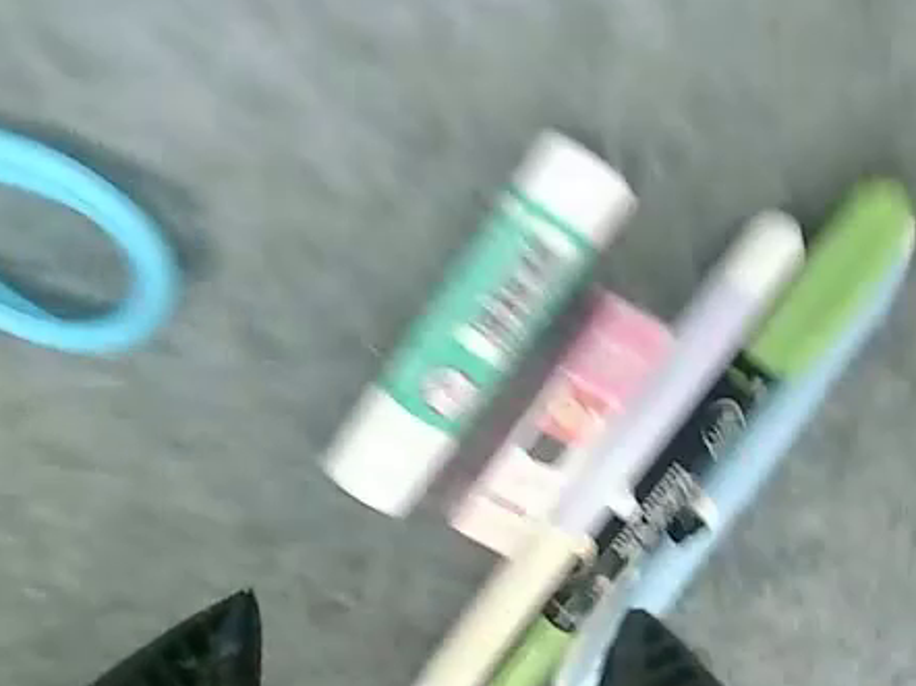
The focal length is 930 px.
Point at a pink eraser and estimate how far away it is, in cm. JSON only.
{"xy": [573, 407], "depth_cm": 19.6}
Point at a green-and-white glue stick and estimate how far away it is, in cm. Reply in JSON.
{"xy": [481, 326], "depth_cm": 18.9}
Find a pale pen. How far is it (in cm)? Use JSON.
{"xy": [628, 459], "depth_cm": 20.3}
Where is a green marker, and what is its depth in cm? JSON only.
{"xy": [774, 347], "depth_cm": 19.8}
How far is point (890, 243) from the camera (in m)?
0.189
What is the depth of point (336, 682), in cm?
23.6
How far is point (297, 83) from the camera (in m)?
0.183
